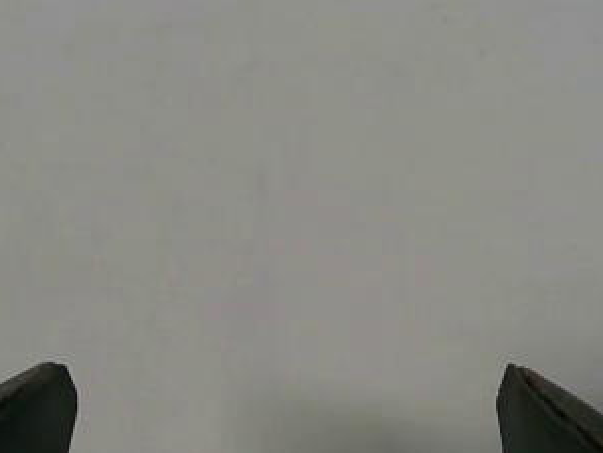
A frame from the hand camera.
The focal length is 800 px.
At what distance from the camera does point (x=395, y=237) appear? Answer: 22.5 cm
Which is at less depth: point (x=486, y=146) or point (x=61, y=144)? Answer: point (x=486, y=146)
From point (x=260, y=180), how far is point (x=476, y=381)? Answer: 8.8 cm
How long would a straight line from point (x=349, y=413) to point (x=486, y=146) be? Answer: 8.5 cm
